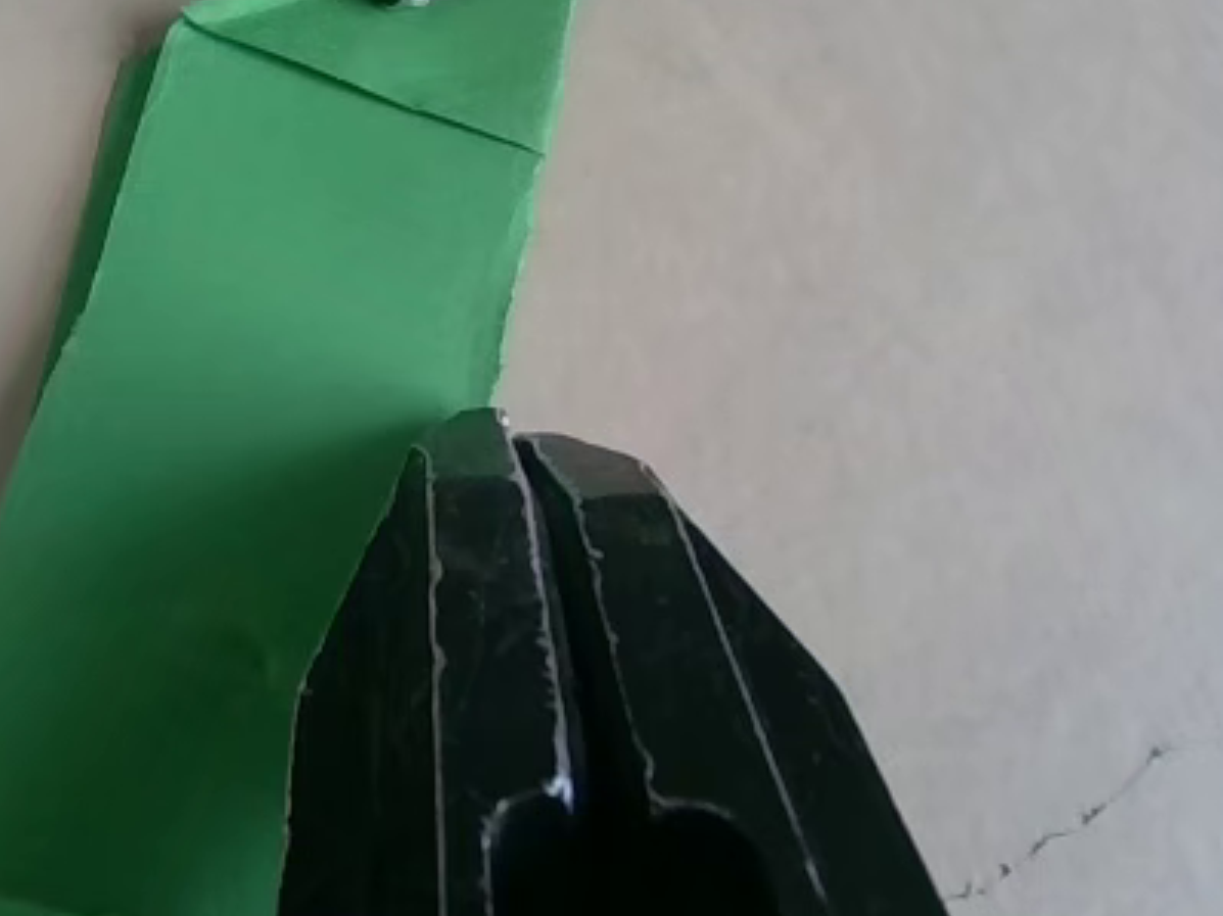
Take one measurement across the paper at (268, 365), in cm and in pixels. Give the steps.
Physical size ≈ 3.2 cm
Edge pixels: (61, 302), (442, 418)
Size in pixels = √((442 − 61)² + (418 − 302)²) = 398 px
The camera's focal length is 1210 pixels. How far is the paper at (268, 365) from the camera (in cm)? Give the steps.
Depth = focal length × physical size ÷ size in pixels = 1210 × 3.2 ÷ 398 = 9.7 cm
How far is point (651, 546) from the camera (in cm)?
7.8
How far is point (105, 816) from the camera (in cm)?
8.0
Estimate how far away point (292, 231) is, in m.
0.105
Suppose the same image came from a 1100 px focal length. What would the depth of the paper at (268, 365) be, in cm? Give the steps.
Depth = focal length × physical size ÷ size in pixels = 1100 × 3.2 ÷ 398 = 8.8 cm
